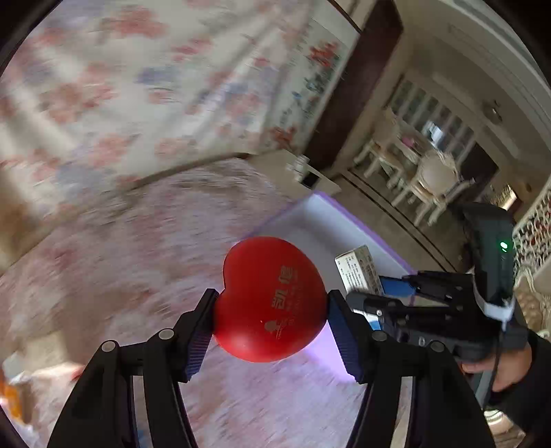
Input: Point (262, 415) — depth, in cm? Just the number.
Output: 23
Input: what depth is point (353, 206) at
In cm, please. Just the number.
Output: 205
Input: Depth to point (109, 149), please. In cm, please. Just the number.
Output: 45
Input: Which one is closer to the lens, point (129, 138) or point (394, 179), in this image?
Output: point (129, 138)
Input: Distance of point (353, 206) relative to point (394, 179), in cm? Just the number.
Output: 125
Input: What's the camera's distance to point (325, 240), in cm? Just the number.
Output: 49
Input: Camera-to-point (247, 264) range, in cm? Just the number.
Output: 10
